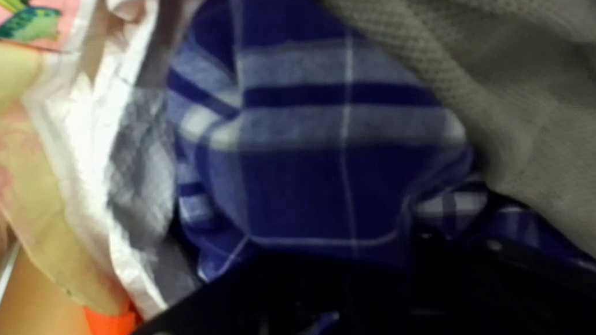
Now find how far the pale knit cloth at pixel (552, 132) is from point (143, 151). Around 143mm
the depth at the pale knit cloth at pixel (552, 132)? Around 149mm
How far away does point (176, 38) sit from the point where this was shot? Around 133mm
